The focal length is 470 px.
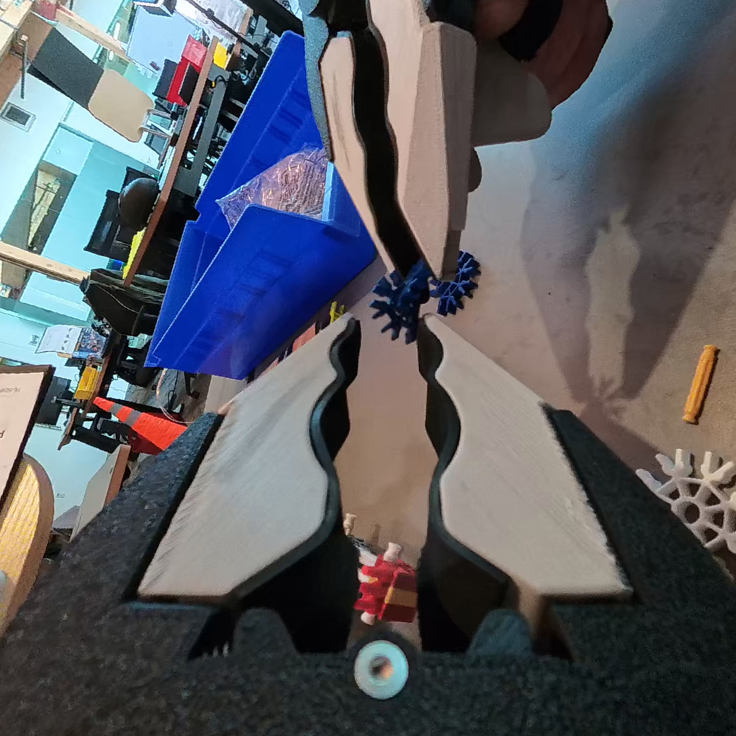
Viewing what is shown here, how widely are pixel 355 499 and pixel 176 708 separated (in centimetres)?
24.5

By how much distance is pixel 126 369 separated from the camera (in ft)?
14.79

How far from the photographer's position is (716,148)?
0.17 metres

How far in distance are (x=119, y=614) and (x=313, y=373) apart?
5.8 centimetres

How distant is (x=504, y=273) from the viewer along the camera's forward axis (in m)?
0.24

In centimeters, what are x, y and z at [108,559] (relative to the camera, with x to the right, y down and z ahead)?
(-3.7, 2.8, 6.9)

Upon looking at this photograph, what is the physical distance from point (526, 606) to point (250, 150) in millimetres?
538

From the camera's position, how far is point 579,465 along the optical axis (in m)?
0.08

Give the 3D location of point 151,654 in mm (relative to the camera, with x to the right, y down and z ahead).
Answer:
(-26, 34, 57)

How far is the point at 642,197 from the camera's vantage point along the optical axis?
184 millimetres

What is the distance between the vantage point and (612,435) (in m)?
0.17

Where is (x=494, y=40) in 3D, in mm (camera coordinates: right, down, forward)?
(40, -102, 144)

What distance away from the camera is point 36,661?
58mm

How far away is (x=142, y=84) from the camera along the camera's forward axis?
509.6 centimetres

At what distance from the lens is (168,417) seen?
409.7 cm
